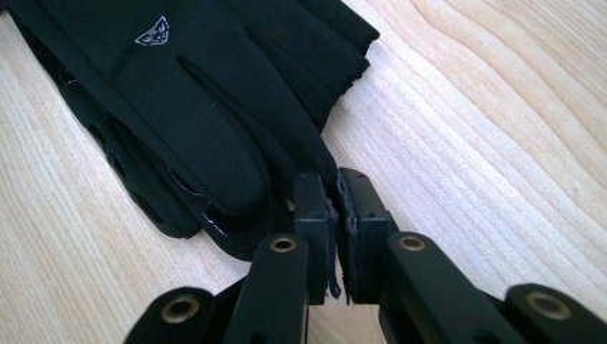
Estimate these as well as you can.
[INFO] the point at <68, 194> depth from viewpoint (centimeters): 13.2
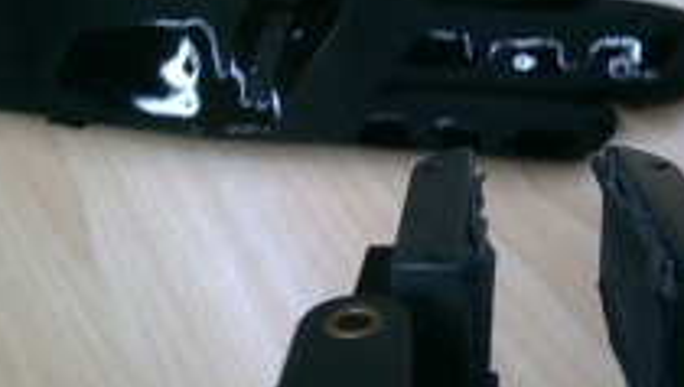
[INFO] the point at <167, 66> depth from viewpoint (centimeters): 19.9
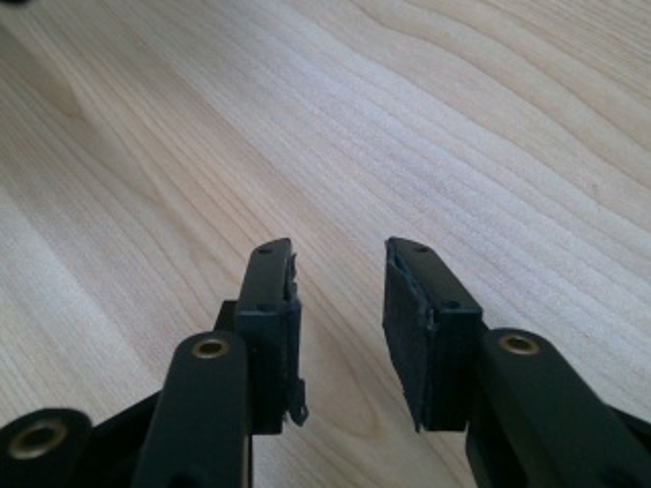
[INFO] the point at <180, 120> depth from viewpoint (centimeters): 16.2
